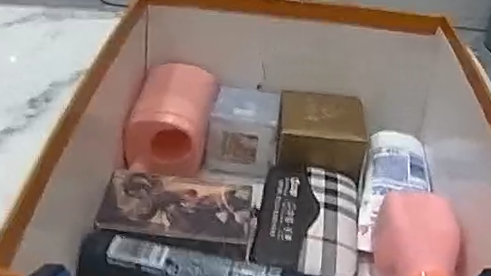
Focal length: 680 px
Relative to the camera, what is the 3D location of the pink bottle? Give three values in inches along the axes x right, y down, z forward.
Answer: (3.1, 2.8, 14.1)
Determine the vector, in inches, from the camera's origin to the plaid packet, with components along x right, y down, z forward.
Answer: (0.9, 2.5, 15.8)
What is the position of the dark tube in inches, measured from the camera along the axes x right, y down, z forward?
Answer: (-1.5, 3.1, 13.4)
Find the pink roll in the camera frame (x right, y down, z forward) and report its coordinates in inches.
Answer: (-2.6, 0.2, 16.9)
